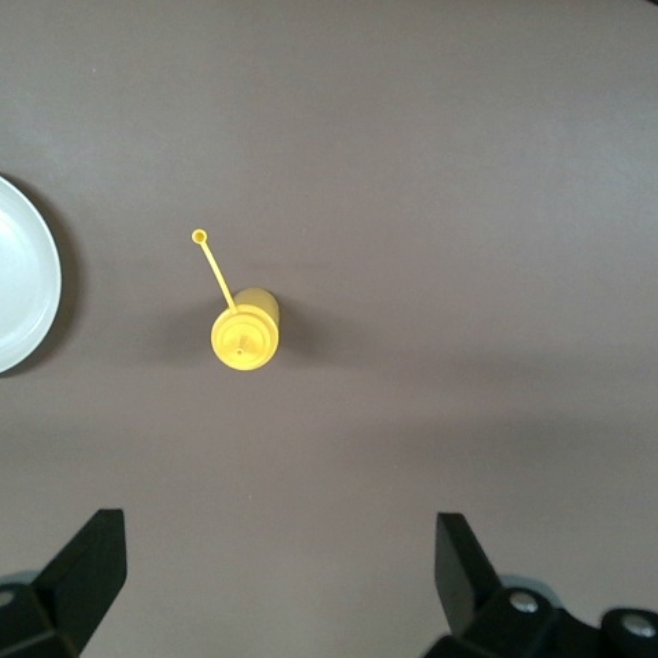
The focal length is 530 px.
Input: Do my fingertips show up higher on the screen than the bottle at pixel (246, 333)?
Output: No.
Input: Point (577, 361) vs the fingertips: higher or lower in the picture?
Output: Higher.
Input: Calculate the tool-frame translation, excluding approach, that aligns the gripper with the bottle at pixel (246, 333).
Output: 3.8 centimetres left / 3.5 centimetres up.
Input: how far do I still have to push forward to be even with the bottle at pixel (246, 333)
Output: 20.7 centimetres.
